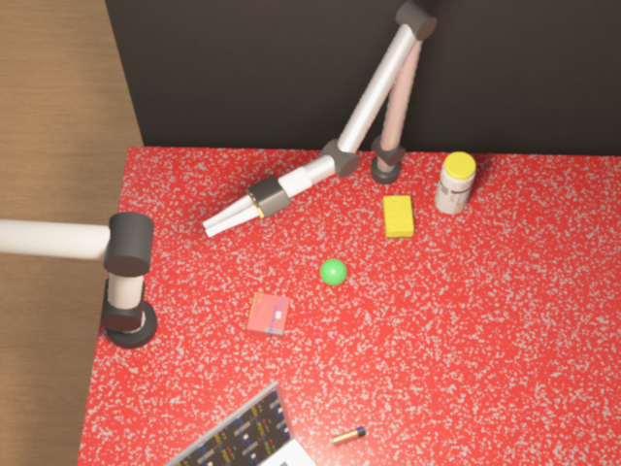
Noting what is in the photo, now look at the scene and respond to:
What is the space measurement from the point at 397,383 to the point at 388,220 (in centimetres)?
36.2

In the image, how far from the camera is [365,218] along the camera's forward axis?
189.8 cm

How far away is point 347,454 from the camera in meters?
1.627

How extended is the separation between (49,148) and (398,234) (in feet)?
5.125

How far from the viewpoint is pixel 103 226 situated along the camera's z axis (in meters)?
1.472

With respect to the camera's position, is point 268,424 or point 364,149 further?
point 364,149

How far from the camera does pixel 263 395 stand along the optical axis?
1460 mm

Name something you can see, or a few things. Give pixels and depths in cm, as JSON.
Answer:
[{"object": "sponge", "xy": [398, 216], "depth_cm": 186.2}, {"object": "battery", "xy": [348, 435], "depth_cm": 162.8}]

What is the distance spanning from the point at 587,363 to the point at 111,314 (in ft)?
3.113

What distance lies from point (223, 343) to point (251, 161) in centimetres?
45.5

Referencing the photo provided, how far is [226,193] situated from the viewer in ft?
6.331

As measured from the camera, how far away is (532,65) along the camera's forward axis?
1933 millimetres

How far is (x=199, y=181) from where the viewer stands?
194.7cm

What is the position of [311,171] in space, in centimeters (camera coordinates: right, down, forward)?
(0.3, -11.5, 159.8)

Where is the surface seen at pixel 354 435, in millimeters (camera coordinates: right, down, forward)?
(84, 386, 1629)

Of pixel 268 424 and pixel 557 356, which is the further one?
pixel 557 356

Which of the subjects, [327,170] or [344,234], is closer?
[327,170]

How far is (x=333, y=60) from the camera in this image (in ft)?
6.343
